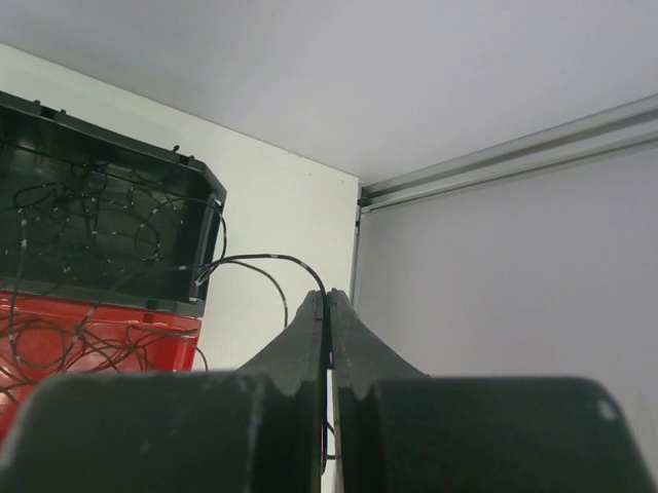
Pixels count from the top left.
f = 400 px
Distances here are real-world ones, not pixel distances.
how far the spot at (x=151, y=181) from the spot at (x=442, y=323)
Reply in plain English.
Going straight from the spot at (x=151, y=181) to the spot at (x=442, y=323) covers 32.9 centimeters.

Given 20 centimeters, is the spot at (x=306, y=358) nearer the camera than that? Answer yes or no.
yes

Which object, the spot at (x=129, y=152) or the spot at (x=151, y=181), has more distance to the camera? Reply in plain English.
Depth comparison of the spot at (x=129, y=152) and the spot at (x=151, y=181): the farther is the spot at (x=151, y=181).

Tell me the depth offset from the spot at (x=220, y=43) to the spot at (x=442, y=323). Reply in plain English.
The difference in camera distance, the spot at (x=442, y=323) minus the spot at (x=220, y=43), is 15.2 centimeters.

Estimate the camera's range to the spot at (x=133, y=47). Reply in plain English.
Measured from the camera, the spot at (x=133, y=47) is 30.5 centimeters away.

